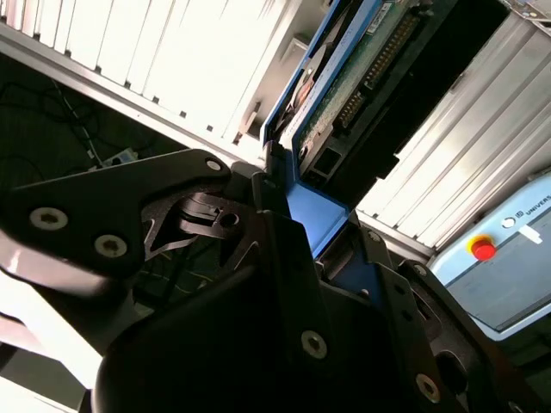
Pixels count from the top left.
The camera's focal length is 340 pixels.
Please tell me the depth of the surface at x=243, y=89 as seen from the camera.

43.7cm

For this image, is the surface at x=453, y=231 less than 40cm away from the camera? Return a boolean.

False

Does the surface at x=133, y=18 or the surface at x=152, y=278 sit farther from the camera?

The surface at x=152, y=278

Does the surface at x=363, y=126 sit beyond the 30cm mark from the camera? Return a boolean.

False

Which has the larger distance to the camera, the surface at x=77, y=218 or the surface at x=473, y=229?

The surface at x=473, y=229

